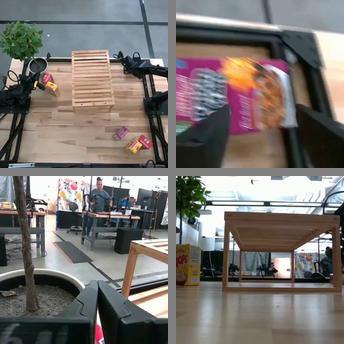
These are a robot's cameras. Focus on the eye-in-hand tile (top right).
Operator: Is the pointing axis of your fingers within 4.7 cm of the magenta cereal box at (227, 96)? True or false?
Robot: true
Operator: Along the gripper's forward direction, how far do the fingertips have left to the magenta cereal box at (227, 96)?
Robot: Close to 30 mm.
